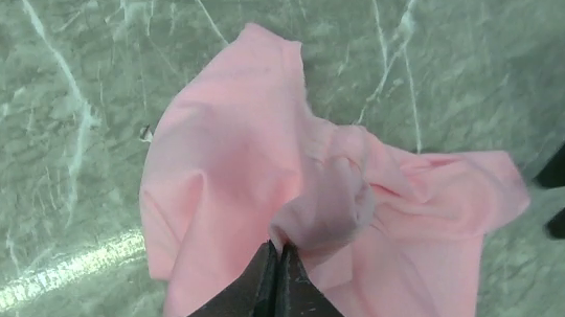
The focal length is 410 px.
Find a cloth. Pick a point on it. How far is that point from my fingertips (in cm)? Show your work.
Where the fingertips would meet: pixel (281, 254), depth ≈ 14.9 cm
Cloth: pixel (386, 223), depth ≈ 31.3 cm
Forward = object depth - fingertip depth = 31.3 - 14.9 = 16.4 cm
Right of the fingertips ≈ 7.4 cm
Down from the fingertips ≈ -0.4 cm
Straight-line distance = √(forward² + right² + down²) = √(16.4² + 7.4² + (-0.4)²) = 18.0 cm
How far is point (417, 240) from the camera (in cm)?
32.1
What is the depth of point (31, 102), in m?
0.274
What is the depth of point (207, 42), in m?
0.305
